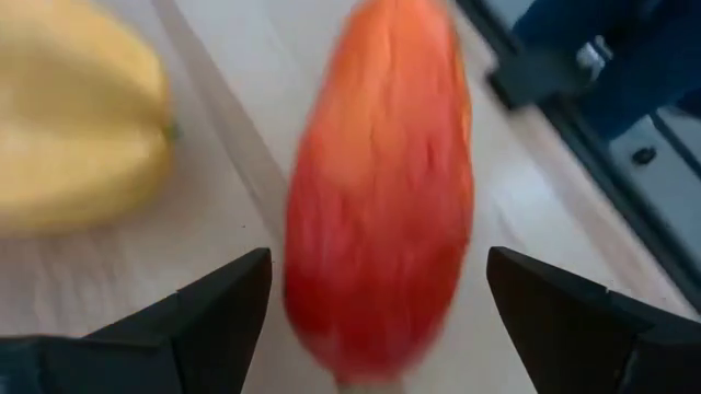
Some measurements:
How far into the scene is point x=489, y=49, counting from the camera?
Answer:
18.2 centimeters
What's the depth of point x=506, y=266 in this frame?
Answer:
9.6 centimeters
Between point x=414, y=71 and point x=489, y=49, how far is it?
Answer:
11.0 centimeters
Quick one: depth of point x=25, y=271?
Answer:
10.7 centimeters
From where this photo was taken, how far away is point x=392, y=243?
Answer:
8.7 centimeters
